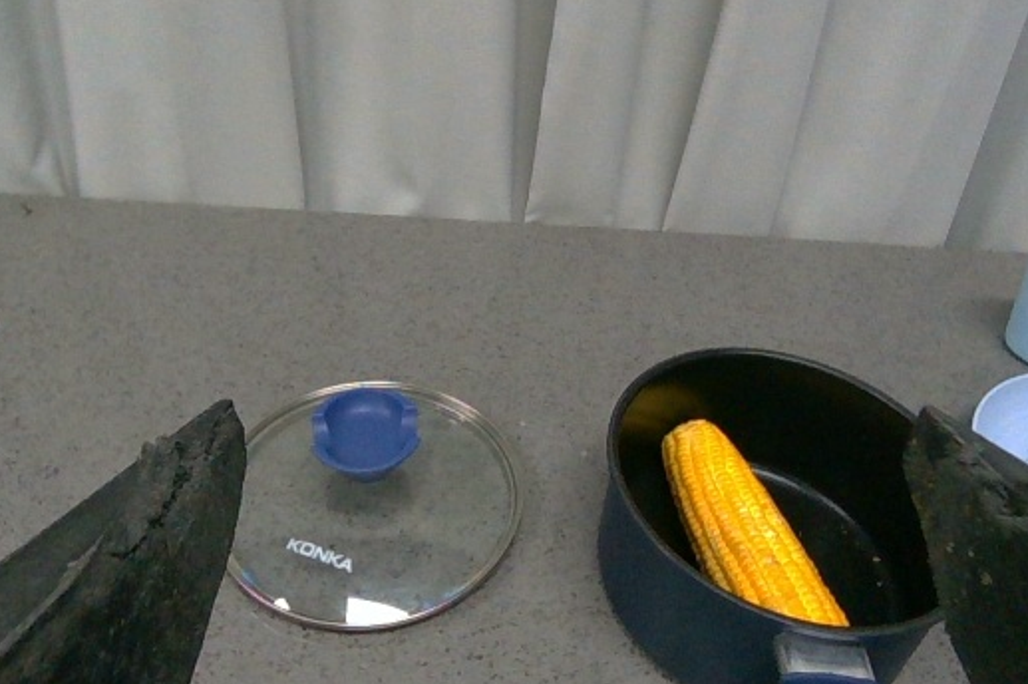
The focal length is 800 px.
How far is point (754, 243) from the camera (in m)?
0.716
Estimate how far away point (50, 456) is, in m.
0.459
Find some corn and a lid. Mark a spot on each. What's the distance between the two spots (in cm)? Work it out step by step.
Corn: at (750, 553), depth ≈ 35.7 cm
Lid: at (380, 502), depth ≈ 44.3 cm
Offset across the image ≈ 17.9 cm
Depth offset = 44.3 − 35.7 = 8.6 cm
Straight-line distance = √(offset across the image² + depth offset²) = √(17.9² + 8.6²) = 19.9 cm
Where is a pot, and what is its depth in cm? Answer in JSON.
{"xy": [822, 438], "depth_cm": 43.9}
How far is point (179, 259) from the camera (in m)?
0.637
